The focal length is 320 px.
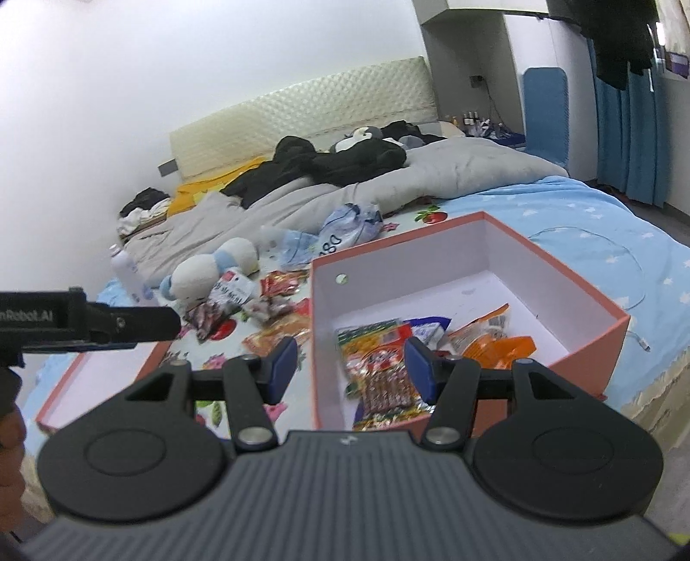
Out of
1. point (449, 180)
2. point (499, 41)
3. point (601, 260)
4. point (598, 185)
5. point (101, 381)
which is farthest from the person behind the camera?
point (598, 185)

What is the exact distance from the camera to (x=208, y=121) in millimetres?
1844

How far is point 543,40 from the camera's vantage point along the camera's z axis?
4.358ft

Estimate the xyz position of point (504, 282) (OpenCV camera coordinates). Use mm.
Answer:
(262, 25, 502)

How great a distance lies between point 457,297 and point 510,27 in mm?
1815

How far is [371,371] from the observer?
0.381 m

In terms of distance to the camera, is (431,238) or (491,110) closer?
(431,238)

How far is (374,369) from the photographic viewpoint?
38.3cm

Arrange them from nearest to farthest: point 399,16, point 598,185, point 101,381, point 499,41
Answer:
point 101,381 → point 499,41 → point 399,16 → point 598,185

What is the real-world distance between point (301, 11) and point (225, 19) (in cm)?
53.0

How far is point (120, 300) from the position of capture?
88.0 cm

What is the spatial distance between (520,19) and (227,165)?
2130mm

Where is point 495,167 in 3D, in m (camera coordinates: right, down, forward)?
(0.427, -0.294, 0.846)

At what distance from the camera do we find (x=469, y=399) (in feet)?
0.228

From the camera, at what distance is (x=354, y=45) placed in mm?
1763

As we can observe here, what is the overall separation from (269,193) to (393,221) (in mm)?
426

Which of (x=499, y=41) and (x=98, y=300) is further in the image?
(x=499, y=41)

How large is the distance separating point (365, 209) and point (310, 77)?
158.0cm

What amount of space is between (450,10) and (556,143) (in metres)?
0.952

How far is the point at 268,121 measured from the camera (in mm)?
1895

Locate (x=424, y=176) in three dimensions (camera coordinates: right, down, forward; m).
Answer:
(0.211, -0.257, 0.868)

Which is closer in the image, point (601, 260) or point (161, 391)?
point (161, 391)

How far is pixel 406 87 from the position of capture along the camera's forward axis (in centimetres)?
185.4
